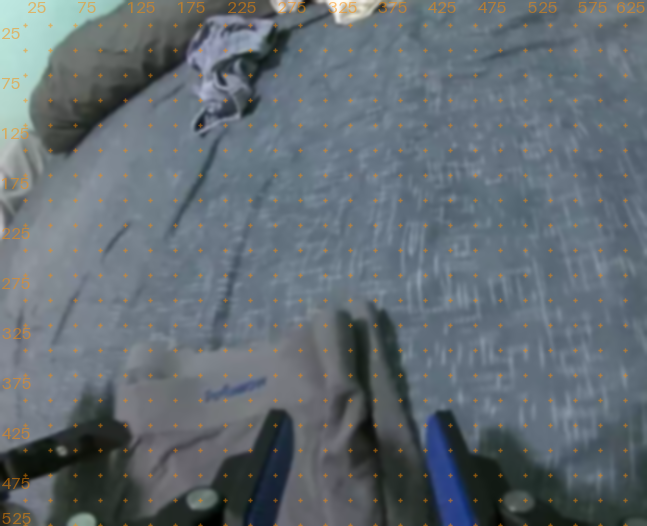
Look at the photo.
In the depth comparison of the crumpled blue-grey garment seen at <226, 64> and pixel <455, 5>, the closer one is pixel <455, 5>.
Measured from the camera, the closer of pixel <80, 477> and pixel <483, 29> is pixel <80, 477>.
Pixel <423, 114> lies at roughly 261 mm from the camera.
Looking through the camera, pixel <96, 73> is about 733 mm away.
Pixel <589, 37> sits 228 mm from the camera.
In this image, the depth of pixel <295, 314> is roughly 213 mm.
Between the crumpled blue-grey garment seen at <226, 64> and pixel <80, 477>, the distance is 439 mm.
